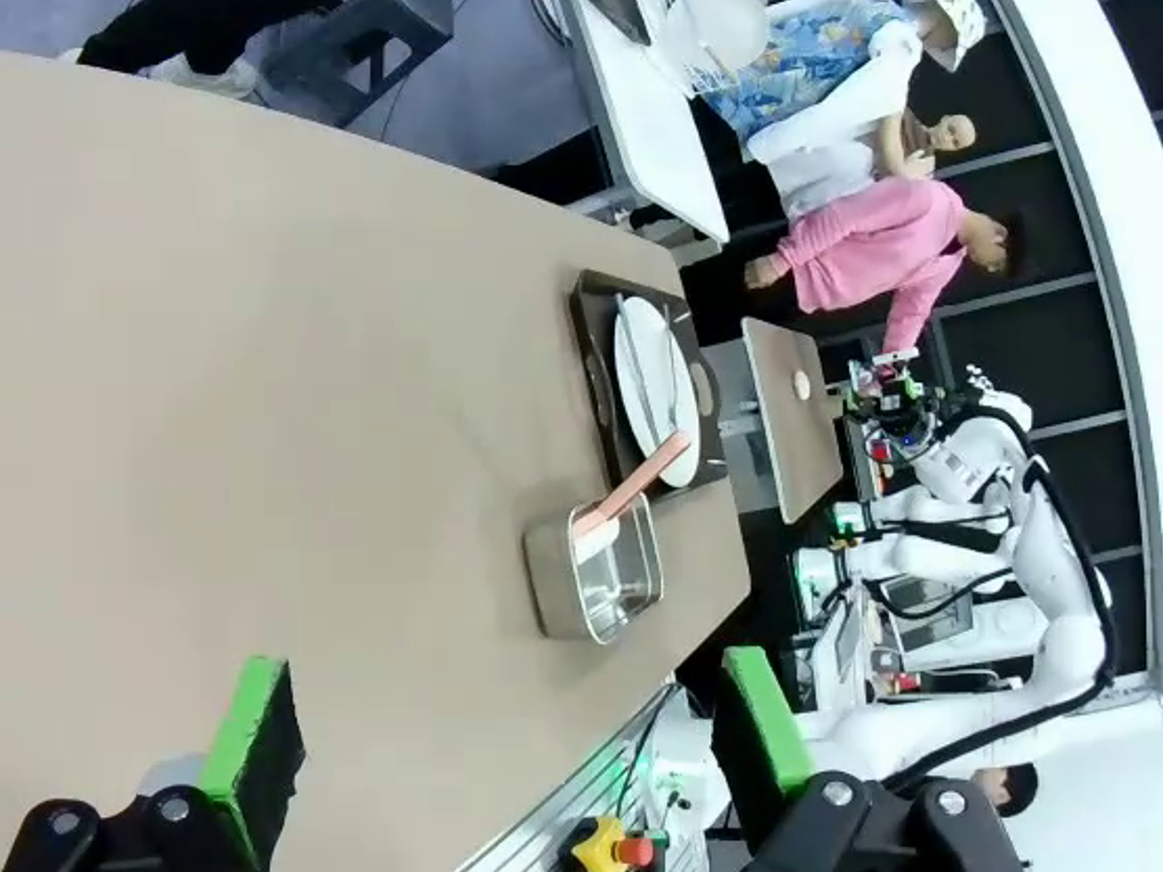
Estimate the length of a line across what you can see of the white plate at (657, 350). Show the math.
True size ≈ 25.7 cm
Opposite edges: (629, 300), (685, 486)
Size in the image = √((685 - 629)² + (486 - 300)²) = 194 px
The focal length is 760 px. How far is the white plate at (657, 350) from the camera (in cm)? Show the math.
Depth = focal length × true size / size in the image = 760 × 25.7 / 194 = 100.7 cm
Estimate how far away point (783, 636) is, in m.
2.144
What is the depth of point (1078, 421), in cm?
333.9
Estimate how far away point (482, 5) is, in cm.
277.8
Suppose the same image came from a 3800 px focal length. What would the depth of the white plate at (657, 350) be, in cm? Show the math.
Depth = focal length × true size / size in the image = 3800 × 25.7 / 194 = 503.4 cm
